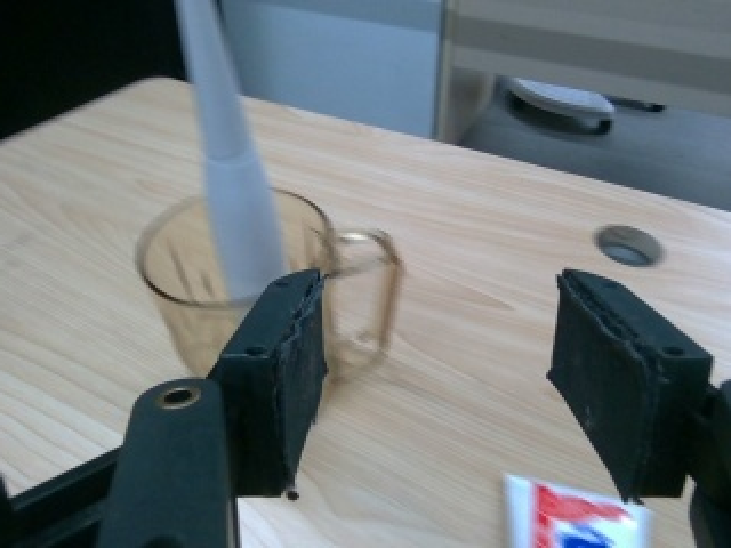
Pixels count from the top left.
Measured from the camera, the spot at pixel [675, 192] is 1.495 meters away.
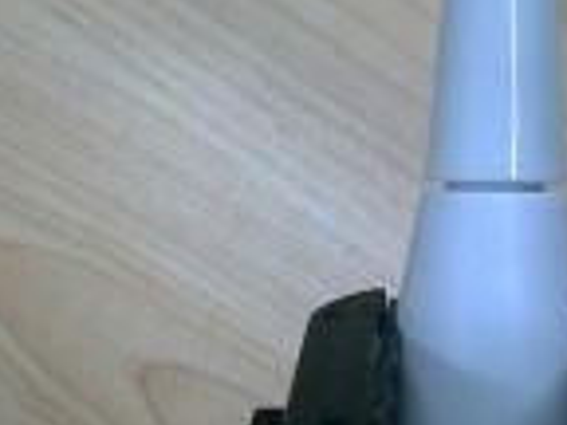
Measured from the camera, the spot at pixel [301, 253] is 0.181 meters away.
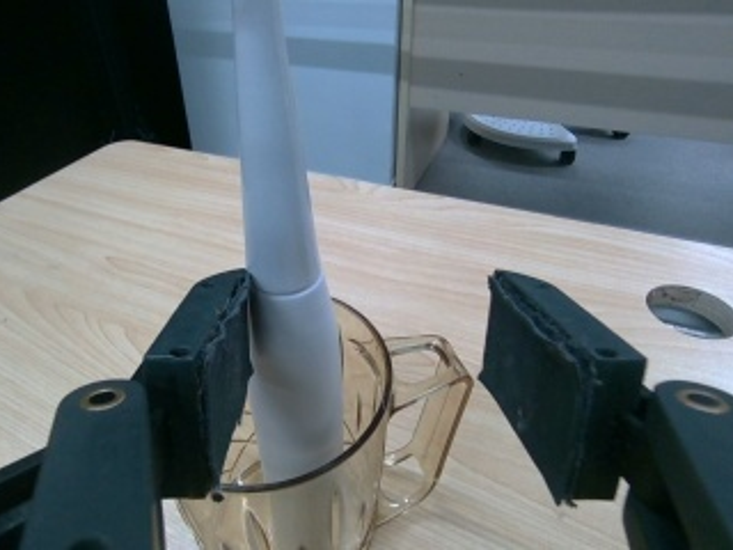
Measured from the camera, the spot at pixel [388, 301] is 0.327 meters away.
